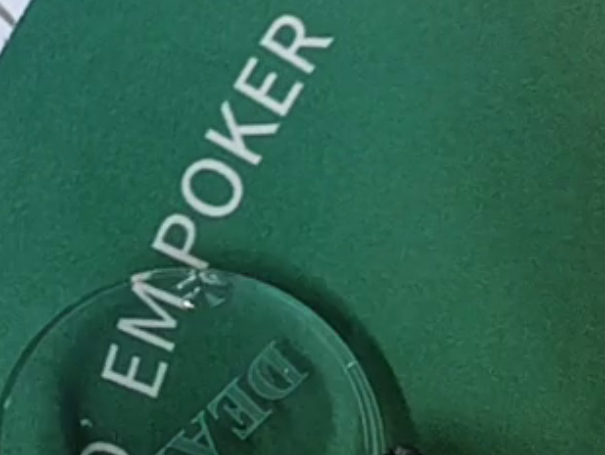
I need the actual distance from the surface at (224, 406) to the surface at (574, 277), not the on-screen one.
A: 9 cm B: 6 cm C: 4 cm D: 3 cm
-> B: 6 cm
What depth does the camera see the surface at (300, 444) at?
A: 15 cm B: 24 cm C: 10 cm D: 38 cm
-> C: 10 cm
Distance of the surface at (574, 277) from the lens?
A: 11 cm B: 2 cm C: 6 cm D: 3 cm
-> A: 11 cm
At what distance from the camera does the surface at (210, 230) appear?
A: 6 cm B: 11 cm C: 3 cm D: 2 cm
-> B: 11 cm
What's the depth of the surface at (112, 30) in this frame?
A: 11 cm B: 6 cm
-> A: 11 cm
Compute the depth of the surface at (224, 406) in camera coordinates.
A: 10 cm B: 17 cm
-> A: 10 cm
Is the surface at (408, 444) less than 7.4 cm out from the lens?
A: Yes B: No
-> B: No
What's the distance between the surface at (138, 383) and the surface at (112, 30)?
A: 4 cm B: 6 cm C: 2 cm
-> B: 6 cm
